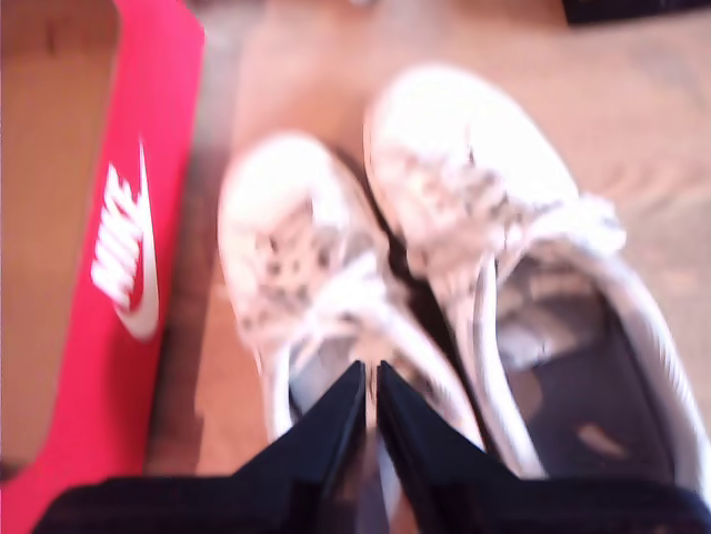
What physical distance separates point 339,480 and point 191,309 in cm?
26.9

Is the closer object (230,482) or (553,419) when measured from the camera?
(230,482)

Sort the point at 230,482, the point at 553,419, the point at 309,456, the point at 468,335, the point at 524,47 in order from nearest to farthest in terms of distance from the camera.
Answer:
the point at 230,482 → the point at 309,456 → the point at 468,335 → the point at 553,419 → the point at 524,47

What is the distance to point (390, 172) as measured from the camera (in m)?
0.278

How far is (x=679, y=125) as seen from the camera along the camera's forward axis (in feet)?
0.991

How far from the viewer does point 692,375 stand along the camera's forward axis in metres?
0.264

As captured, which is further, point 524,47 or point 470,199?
point 524,47

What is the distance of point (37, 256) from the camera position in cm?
37.0

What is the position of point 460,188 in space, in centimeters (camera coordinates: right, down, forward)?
(4.8, -3.8, 24.6)

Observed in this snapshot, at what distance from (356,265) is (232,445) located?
0.492 feet

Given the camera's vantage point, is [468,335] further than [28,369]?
No

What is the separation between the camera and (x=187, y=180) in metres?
0.363

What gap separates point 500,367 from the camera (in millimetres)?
212

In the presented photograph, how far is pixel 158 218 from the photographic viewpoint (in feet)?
1.011

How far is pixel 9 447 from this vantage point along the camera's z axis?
0.330 m

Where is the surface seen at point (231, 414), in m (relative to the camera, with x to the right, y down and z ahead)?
(-0.080, 0.090, 0.309)

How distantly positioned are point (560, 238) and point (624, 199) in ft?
0.362

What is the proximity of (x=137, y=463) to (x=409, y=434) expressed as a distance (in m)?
0.266

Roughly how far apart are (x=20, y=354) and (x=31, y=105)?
19.9 cm

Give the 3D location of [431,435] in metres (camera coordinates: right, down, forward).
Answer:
(0.012, 0.030, 0.091)

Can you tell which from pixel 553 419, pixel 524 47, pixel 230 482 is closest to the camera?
pixel 230 482

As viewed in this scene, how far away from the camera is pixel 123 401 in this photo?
284mm

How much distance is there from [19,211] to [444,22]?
344 mm
